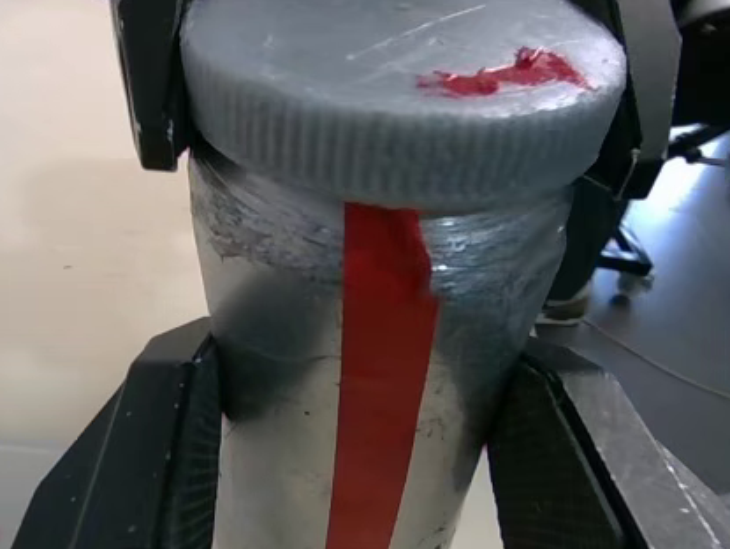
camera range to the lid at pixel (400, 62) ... 0.068 m.
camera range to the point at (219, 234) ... 0.074 m.
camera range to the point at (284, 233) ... 0.068 m.
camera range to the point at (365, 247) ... 0.067 m.
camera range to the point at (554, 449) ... 0.074 m.
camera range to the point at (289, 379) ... 0.077 m.
